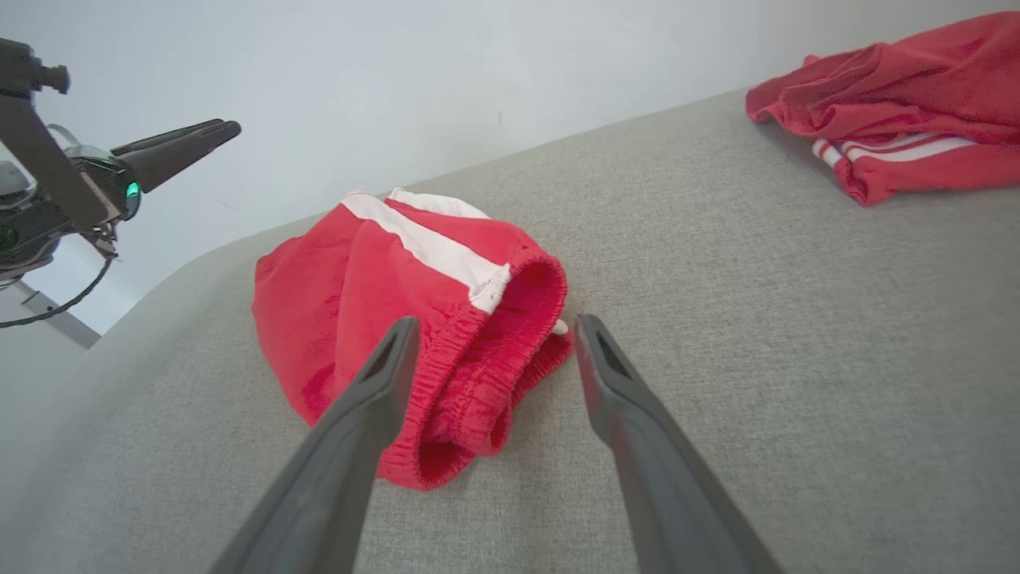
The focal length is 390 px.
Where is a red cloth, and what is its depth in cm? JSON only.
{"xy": [904, 106], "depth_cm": 19.2}
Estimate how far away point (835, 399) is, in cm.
14.5
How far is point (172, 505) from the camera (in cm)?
22.7
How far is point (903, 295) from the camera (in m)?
0.161
